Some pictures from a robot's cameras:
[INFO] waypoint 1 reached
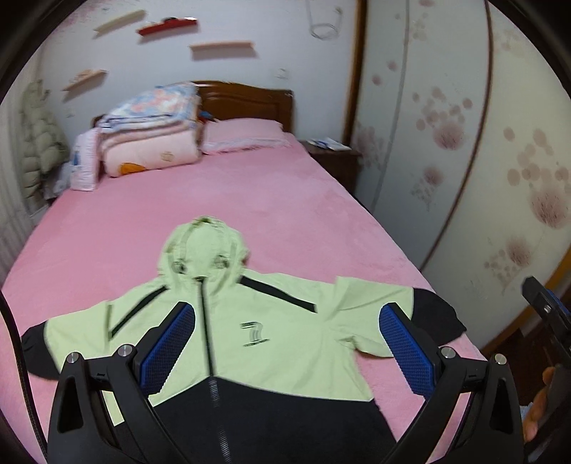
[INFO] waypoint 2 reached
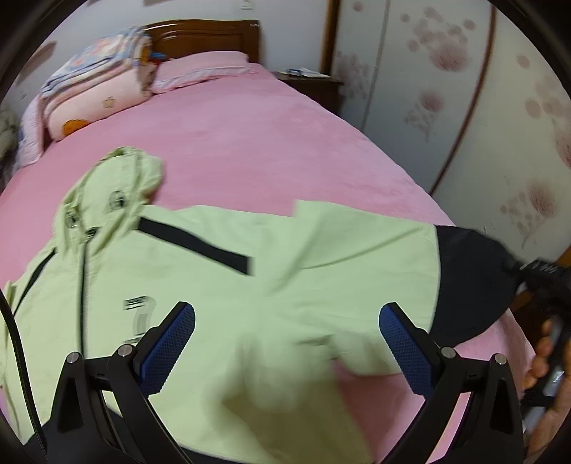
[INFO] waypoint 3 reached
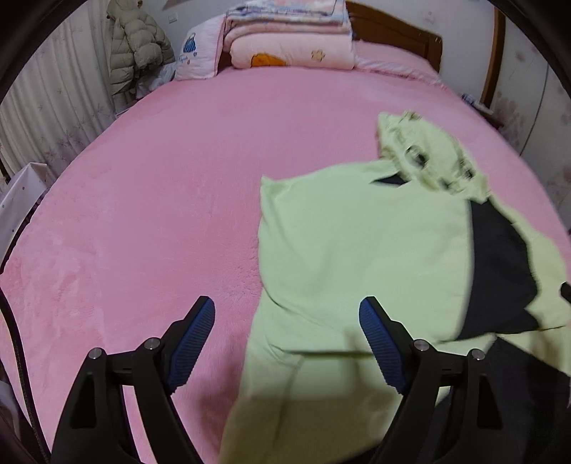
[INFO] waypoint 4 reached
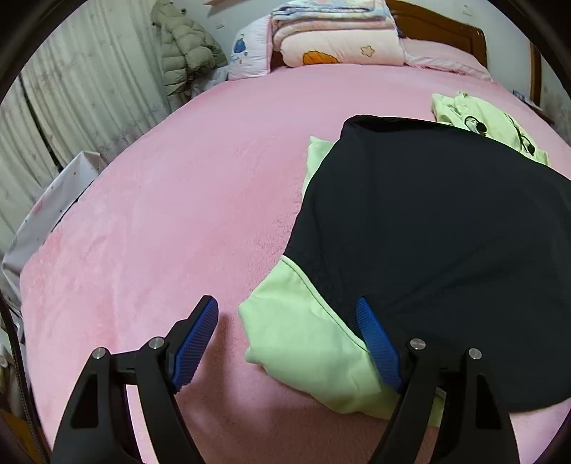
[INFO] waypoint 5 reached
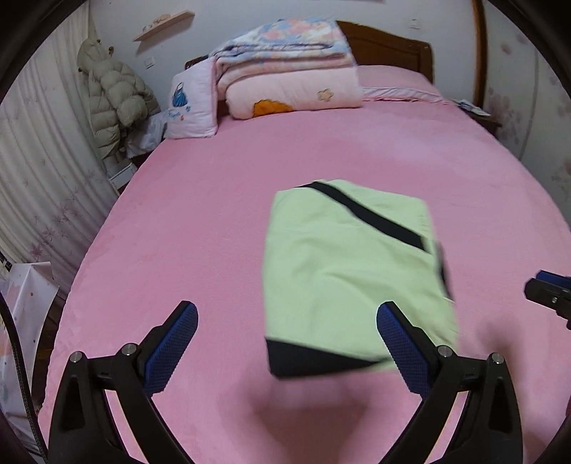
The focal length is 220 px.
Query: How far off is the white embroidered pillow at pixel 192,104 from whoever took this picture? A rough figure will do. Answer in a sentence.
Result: The white embroidered pillow at pixel 192,104 is at a depth of 82cm.
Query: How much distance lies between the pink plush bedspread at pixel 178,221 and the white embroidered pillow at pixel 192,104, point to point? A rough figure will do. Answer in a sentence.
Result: A straight line from the pink plush bedspread at pixel 178,221 to the white embroidered pillow at pixel 192,104 would be 67cm long.
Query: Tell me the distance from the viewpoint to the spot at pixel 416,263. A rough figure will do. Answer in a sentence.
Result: From the viewpoint of this photo, the spot at pixel 416,263 is 27cm away.
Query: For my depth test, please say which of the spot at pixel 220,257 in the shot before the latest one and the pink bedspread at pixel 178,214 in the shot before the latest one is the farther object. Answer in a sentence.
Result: Seen from the camera, of the spot at pixel 220,257 in the shot before the latest one and the pink bedspread at pixel 178,214 in the shot before the latest one the further one is the pink bedspread at pixel 178,214 in the shot before the latest one.
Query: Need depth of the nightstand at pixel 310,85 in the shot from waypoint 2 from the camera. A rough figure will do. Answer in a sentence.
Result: The depth of the nightstand at pixel 310,85 in the shot from waypoint 2 is 118cm.
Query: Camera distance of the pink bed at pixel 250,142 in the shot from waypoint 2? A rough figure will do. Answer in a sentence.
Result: The camera sees the pink bed at pixel 250,142 in the shot from waypoint 2 at a depth of 43cm.
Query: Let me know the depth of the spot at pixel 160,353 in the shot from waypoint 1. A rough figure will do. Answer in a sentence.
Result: The spot at pixel 160,353 in the shot from waypoint 1 has a depth from the camera of 7cm.
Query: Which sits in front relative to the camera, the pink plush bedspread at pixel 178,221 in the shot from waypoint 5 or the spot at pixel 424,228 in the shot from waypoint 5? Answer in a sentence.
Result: Between the pink plush bedspread at pixel 178,221 in the shot from waypoint 5 and the spot at pixel 424,228 in the shot from waypoint 5, the lens is nearest to the spot at pixel 424,228 in the shot from waypoint 5.
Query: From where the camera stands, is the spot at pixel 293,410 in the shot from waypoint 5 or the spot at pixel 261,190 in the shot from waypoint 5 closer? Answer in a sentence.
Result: Between the spot at pixel 293,410 in the shot from waypoint 5 and the spot at pixel 261,190 in the shot from waypoint 5, the one that comes first in depth is the spot at pixel 293,410 in the shot from waypoint 5.
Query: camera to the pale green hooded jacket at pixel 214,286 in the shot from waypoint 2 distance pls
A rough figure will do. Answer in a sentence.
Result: The camera depth at the pale green hooded jacket at pixel 214,286 in the shot from waypoint 2 is 22cm.
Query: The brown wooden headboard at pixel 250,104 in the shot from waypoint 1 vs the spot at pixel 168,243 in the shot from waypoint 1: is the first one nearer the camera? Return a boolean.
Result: false
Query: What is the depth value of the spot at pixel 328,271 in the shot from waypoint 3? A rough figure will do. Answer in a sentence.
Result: The camera sees the spot at pixel 328,271 in the shot from waypoint 3 at a depth of 23cm.
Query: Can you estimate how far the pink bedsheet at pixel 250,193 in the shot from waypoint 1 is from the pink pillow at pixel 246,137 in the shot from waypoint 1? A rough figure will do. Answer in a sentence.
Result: The 3D distance between the pink pillow at pixel 246,137 in the shot from waypoint 1 and the pink bedsheet at pixel 250,193 in the shot from waypoint 1 comes to 70cm.
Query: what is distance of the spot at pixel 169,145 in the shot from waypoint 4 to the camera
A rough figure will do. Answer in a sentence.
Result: Relative to the camera, the spot at pixel 169,145 in the shot from waypoint 4 sits at a depth of 51cm.
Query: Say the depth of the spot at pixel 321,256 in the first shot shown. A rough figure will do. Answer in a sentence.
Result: The distance from the camera to the spot at pixel 321,256 in the first shot shown is 62cm.
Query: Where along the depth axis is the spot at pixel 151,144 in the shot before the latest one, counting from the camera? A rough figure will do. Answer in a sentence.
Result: The range from the camera to the spot at pixel 151,144 in the shot before the latest one is 59cm.
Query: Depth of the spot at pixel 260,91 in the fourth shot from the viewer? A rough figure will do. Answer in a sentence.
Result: Measured from the camera, the spot at pixel 260,91 in the fourth shot is 64cm away.
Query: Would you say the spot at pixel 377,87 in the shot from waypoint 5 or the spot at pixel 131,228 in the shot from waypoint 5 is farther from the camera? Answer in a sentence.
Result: Of the pair the spot at pixel 377,87 in the shot from waypoint 5 and the spot at pixel 131,228 in the shot from waypoint 5, the one farther out is the spot at pixel 377,87 in the shot from waypoint 5.
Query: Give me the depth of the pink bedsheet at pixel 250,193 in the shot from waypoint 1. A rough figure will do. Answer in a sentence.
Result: The camera's distance to the pink bedsheet at pixel 250,193 in the shot from waypoint 1 comes out to 89cm.
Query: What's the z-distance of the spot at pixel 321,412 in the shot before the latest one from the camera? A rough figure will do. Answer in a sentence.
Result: The z-distance from the camera to the spot at pixel 321,412 in the shot before the latest one is 10cm.
